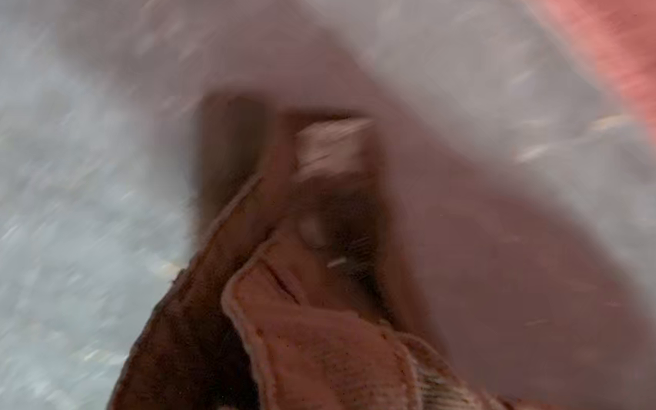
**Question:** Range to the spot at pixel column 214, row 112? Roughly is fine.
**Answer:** 0.29 m

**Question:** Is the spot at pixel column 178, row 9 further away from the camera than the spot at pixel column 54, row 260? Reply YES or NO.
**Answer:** YES

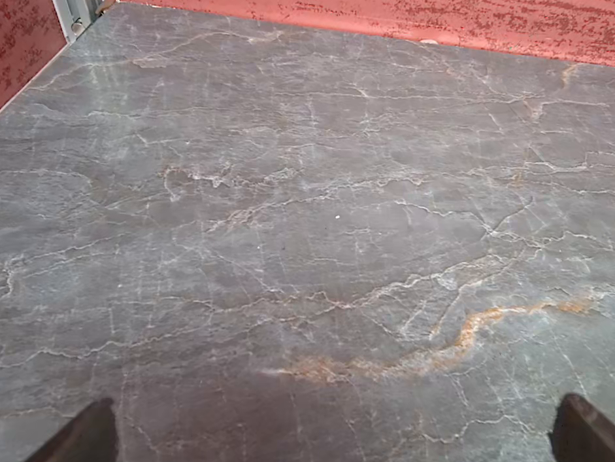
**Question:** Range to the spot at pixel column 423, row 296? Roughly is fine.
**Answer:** 0.23 m

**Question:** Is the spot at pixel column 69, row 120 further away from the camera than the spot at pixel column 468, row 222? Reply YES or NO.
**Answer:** YES

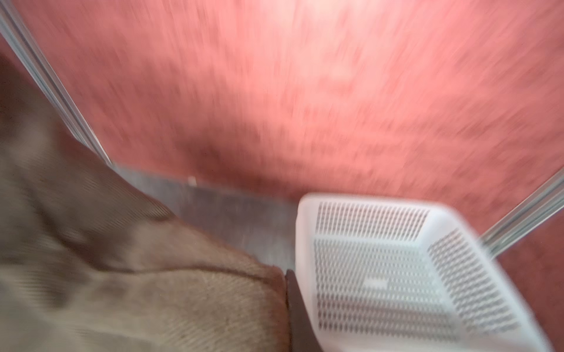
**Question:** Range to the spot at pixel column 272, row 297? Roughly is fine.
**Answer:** 0.08 m

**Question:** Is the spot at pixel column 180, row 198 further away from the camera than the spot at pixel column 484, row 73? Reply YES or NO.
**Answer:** YES

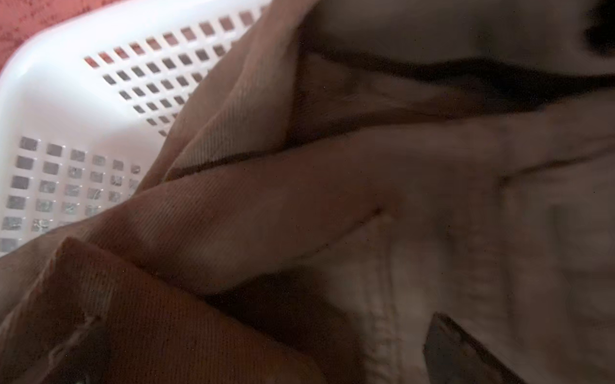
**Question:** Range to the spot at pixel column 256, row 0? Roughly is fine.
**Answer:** 0.15 m

